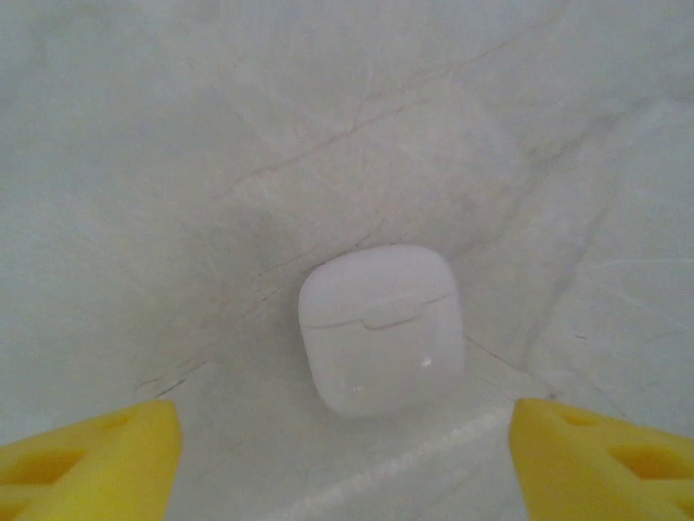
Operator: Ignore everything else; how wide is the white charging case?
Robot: Maybe 0.045 meters.
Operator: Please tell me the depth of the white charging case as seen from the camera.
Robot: It's about 0.116 meters away.
